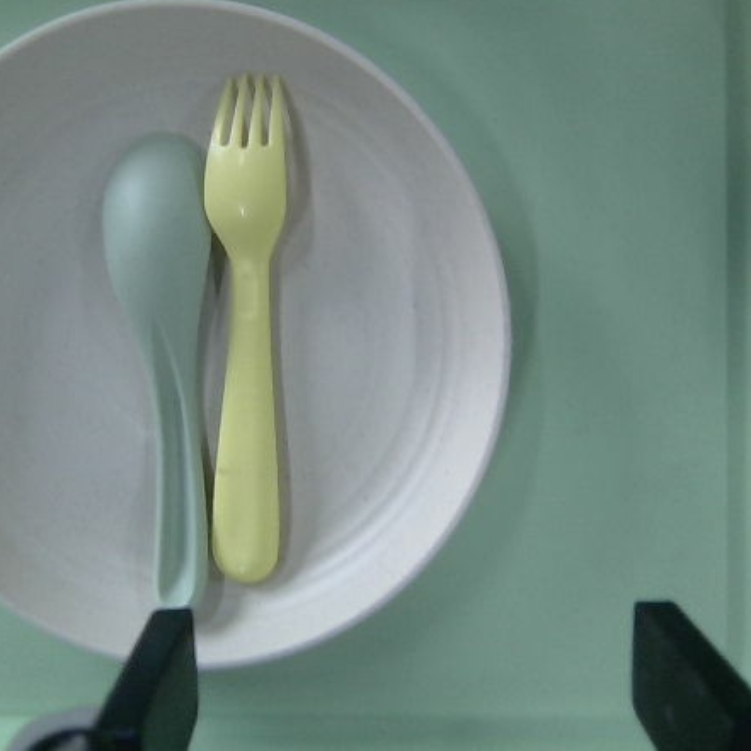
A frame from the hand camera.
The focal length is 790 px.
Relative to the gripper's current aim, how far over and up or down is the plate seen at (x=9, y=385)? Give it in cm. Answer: 12.7 to the left and 3.3 up
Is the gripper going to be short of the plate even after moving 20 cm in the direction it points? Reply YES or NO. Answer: NO
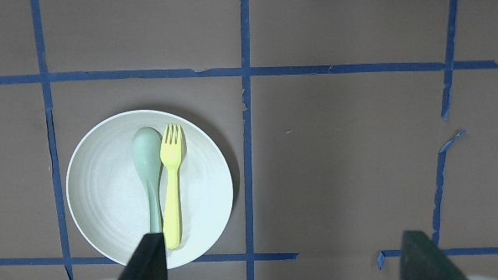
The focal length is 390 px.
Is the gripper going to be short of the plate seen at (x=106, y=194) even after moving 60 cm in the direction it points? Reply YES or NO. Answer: NO
